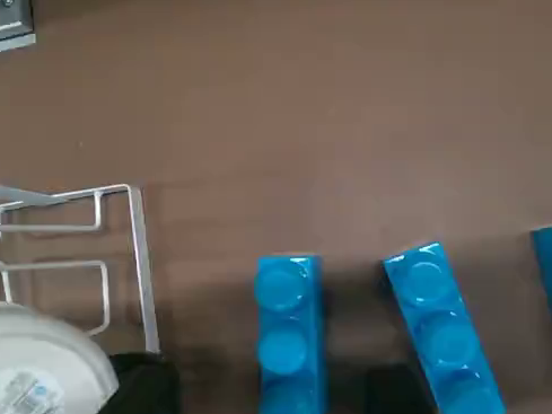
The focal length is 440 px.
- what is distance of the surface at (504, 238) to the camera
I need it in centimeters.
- 24.8 centimeters
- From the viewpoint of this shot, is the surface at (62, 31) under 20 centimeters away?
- nope
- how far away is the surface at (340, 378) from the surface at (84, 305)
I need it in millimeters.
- 180 millimeters
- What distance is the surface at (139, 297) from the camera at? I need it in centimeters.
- 29.4 centimeters
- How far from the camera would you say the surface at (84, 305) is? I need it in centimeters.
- 30.2 centimeters
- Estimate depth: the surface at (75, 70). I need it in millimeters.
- 327 millimeters
